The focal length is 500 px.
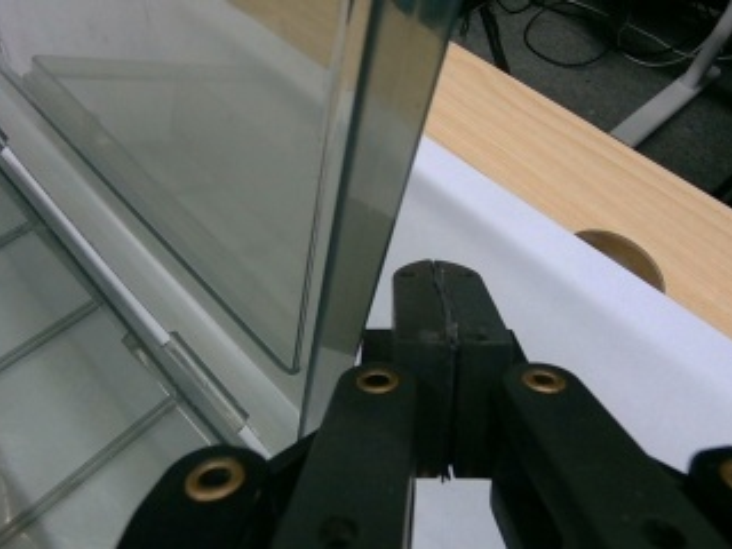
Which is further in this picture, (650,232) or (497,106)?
(497,106)

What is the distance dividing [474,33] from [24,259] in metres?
1.470

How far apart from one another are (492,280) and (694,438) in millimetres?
83

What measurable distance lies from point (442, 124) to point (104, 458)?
0.219 meters

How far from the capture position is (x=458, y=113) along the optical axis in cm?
27.7

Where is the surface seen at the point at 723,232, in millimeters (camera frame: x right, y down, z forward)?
(177, -21, 235)

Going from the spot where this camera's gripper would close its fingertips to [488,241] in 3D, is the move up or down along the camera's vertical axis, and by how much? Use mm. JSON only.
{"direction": "up", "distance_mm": 20}

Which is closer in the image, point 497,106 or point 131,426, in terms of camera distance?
point 131,426

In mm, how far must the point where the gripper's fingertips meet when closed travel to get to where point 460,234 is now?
94

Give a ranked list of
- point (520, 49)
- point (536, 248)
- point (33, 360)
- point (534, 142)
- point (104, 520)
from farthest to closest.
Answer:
point (520, 49) → point (534, 142) → point (536, 248) → point (33, 360) → point (104, 520)

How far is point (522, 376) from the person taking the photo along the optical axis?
71 mm

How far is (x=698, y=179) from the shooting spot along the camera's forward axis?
3.704 feet

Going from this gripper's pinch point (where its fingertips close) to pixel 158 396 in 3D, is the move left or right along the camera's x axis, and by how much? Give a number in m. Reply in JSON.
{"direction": "left", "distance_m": 0.079}

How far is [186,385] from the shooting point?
0.155 m

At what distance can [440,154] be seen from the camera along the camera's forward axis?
0.225 meters

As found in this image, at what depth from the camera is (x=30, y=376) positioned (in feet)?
0.532

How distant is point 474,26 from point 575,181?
1.372 m

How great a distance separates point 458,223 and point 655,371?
0.090 meters

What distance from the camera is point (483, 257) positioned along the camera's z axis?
0.193m

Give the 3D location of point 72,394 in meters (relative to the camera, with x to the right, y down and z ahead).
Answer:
(-0.091, 0.037, 0.159)

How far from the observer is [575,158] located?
26.0cm

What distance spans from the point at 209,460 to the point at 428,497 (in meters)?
0.103

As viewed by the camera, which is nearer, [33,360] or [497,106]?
[33,360]

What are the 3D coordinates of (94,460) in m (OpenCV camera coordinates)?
(-0.079, 0.054, 0.148)

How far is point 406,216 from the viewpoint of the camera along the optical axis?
0.204m

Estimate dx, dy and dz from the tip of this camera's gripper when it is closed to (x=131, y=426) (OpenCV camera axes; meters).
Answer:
(-0.085, 0.040, 0.042)

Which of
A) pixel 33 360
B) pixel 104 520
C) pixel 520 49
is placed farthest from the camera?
pixel 520 49
